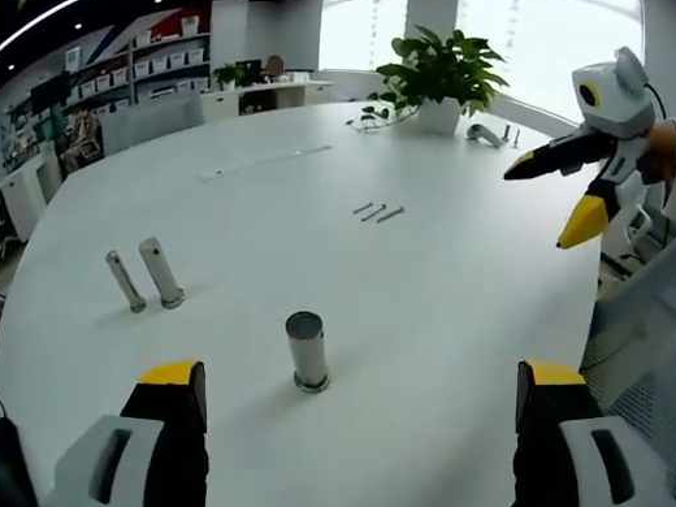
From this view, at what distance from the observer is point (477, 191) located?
1.423 feet

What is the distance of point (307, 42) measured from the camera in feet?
11.315

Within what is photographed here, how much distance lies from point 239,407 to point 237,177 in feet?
1.297

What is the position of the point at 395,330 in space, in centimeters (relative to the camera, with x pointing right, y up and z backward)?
(4.6, -6.3, -21.2)

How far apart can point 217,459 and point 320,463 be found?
6.6cm

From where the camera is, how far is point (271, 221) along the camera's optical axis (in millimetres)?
336

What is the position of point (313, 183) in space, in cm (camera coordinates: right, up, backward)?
(-3.9, 11.0, -42.7)

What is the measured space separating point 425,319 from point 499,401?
0.313 ft

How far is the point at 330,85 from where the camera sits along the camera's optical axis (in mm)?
2874

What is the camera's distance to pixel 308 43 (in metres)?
3.435

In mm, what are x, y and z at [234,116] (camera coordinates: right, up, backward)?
(-1124, 1443, -2517)

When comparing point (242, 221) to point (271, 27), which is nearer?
point (242, 221)

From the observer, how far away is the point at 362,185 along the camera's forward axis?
1.395ft

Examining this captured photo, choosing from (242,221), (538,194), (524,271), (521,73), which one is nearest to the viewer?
(524,271)

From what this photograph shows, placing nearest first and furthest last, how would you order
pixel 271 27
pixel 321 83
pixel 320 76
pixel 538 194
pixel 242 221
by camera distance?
pixel 242 221 < pixel 538 194 < pixel 321 83 < pixel 320 76 < pixel 271 27

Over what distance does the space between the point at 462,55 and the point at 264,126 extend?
66.6 cm

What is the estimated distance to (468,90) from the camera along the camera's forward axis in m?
0.625

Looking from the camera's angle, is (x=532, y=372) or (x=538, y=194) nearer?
(x=532, y=372)

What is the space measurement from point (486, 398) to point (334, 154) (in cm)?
51.3

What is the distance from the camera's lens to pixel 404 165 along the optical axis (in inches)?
20.05

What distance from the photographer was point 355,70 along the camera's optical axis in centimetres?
298.3

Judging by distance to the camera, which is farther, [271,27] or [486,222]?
[271,27]

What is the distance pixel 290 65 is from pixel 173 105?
4188mm
